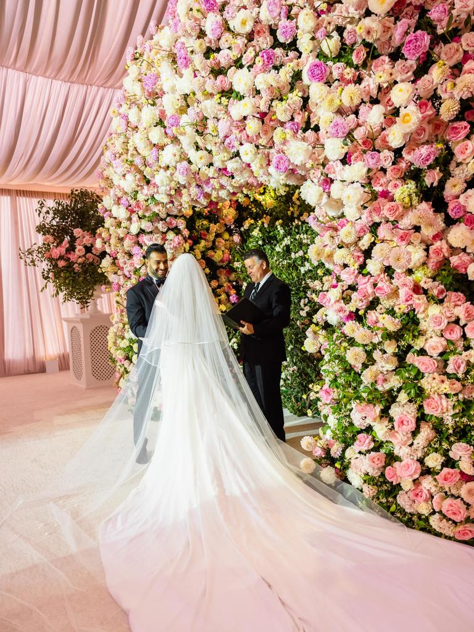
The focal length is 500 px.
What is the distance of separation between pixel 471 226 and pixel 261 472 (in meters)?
1.57

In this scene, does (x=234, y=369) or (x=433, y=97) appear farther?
(x=234, y=369)

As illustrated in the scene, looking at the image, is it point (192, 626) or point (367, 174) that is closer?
point (192, 626)

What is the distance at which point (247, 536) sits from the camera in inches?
90.5

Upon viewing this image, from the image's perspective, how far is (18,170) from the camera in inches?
273

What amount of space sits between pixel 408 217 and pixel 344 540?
4.83ft

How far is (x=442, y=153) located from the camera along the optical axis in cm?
219

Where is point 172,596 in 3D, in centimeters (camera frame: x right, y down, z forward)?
(-25, 108, 194)

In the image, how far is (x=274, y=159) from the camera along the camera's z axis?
8.73 ft

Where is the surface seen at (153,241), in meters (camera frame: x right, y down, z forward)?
(-0.74, -0.67, 4.46)

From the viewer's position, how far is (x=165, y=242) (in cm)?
449

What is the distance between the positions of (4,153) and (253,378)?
4868 mm

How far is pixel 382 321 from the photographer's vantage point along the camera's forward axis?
241 centimetres

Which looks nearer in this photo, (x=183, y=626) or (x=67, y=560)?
(x=183, y=626)

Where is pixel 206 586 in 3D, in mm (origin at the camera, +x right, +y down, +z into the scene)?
(-119, 1055, 1964)

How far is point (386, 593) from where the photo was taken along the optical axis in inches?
74.5

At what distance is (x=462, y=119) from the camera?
2.17 metres

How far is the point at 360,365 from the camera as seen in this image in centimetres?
256

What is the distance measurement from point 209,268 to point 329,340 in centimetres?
238

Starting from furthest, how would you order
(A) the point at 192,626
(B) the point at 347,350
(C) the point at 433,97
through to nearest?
(B) the point at 347,350 > (C) the point at 433,97 > (A) the point at 192,626

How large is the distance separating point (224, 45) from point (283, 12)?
0.42 meters

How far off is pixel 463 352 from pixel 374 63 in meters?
1.33

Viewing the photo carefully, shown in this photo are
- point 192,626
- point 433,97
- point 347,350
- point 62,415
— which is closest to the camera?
point 192,626
